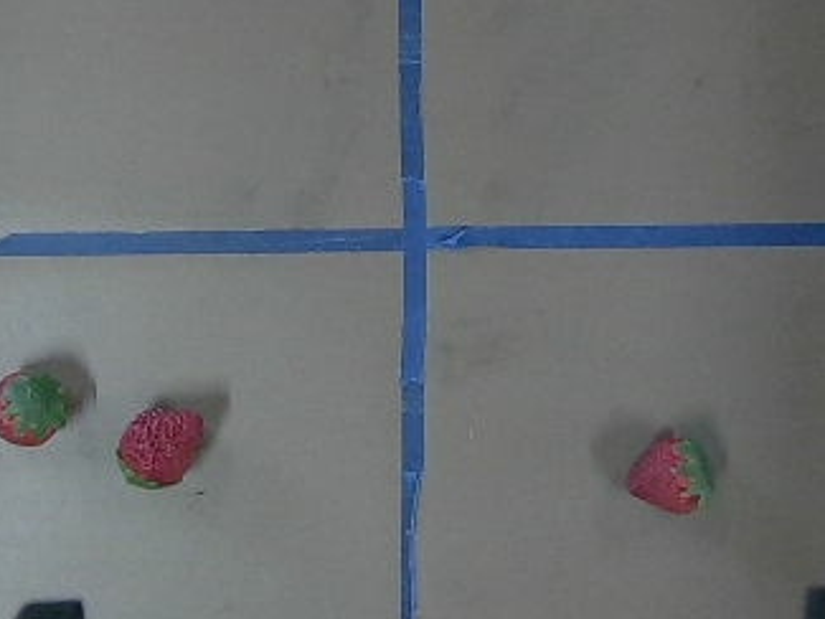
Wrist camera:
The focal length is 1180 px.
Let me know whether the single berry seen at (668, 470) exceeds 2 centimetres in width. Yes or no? yes
